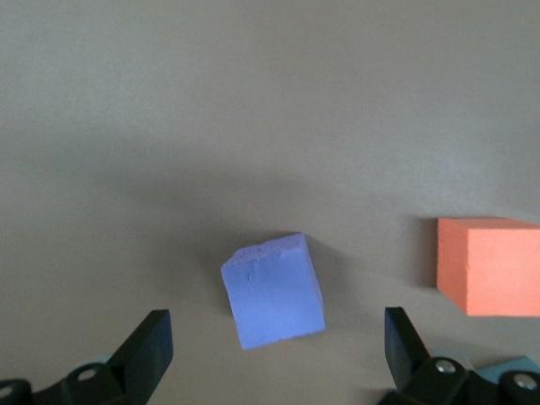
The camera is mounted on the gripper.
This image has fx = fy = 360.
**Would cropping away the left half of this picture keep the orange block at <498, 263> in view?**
Yes.

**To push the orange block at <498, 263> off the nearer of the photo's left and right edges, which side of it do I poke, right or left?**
Left.

